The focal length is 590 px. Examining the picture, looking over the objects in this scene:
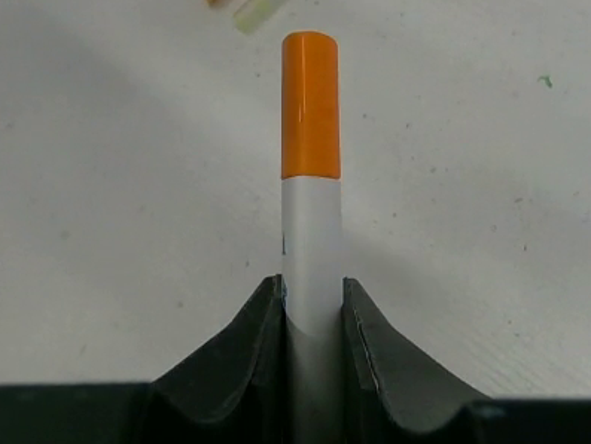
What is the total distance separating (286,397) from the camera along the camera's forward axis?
0.11 meters

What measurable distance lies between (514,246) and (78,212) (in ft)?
0.78

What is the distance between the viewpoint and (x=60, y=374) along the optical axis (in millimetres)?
308

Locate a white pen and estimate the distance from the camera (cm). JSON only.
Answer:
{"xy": [313, 228], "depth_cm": 11.5}

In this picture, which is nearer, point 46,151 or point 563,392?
point 563,392

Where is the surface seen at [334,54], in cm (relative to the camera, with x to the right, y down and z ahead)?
(0.8, -3.6, 12.3)

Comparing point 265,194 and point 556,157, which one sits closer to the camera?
point 556,157

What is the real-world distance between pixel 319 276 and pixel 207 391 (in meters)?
0.04

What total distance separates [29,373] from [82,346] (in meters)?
0.03

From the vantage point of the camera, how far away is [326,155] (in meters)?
0.12

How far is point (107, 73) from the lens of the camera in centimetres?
36.9

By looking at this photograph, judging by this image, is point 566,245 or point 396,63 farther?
point 396,63

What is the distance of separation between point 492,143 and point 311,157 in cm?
20.2

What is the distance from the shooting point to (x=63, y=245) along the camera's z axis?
13.17 inches

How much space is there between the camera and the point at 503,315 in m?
0.27

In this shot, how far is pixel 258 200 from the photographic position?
314 millimetres

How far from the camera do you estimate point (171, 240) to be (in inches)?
12.55

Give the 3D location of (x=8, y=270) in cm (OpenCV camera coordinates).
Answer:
(-16.3, 2.7, 33.8)
